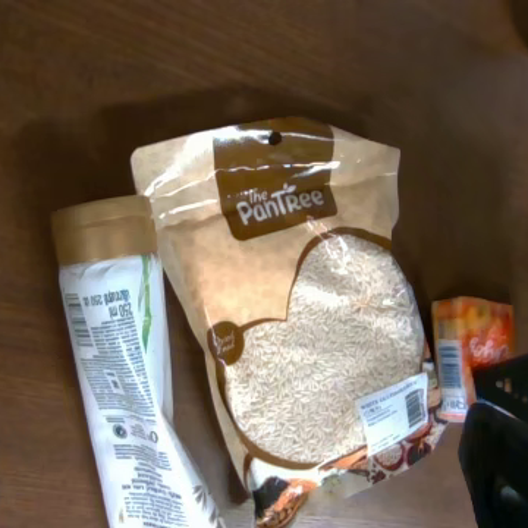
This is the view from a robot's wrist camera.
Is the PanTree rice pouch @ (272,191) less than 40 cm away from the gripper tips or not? yep
